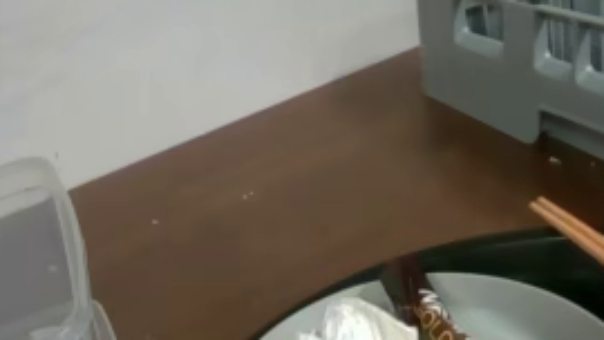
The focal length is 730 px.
[request] Give me the range from the camera to the spot at x=602, y=303. I need it in cm.
[reply] 36.0
[request] distance from camera to the spot at x=345, y=7? I need it in cm.
[reply] 71.8
[request] How far back from the lens is the spot at x=318, y=202? I need it in cm.
[reply] 52.3
